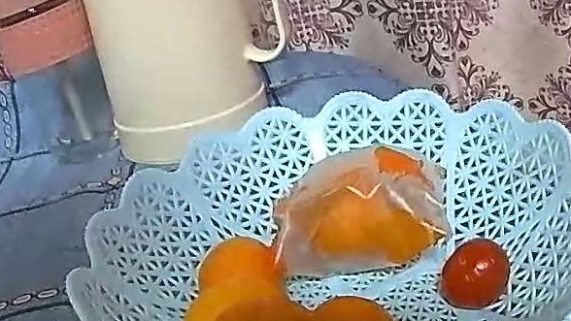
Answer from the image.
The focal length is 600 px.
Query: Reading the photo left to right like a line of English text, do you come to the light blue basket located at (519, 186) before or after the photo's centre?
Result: after
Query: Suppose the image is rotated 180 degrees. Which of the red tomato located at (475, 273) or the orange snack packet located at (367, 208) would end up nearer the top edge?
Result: the red tomato
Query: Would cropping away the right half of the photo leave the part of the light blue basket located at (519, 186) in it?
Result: no
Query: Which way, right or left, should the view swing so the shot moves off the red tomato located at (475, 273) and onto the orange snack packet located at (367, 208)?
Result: left
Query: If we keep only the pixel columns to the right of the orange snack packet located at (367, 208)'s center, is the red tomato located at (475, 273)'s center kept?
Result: yes
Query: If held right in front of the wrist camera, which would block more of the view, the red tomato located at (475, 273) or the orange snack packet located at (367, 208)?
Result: the orange snack packet
